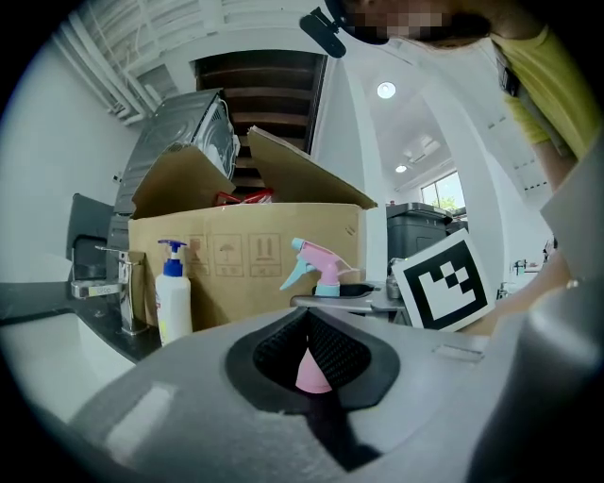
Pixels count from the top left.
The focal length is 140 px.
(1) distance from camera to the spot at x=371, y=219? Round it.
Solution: approx. 51 cm
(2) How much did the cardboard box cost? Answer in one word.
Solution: Unknown
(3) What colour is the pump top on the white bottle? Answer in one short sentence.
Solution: The pump top is blue.
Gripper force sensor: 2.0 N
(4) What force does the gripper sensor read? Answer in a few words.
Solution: 2.0 N
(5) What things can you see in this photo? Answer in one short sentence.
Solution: I can see an open cardboard box, a pump bottle, a spray bottle, a faucet, a square black-and-white marker and part of a person.
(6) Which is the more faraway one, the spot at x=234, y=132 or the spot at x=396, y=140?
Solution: the spot at x=396, y=140
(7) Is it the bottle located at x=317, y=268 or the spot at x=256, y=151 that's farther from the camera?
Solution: the spot at x=256, y=151
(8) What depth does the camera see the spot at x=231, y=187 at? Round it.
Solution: approx. 62 cm
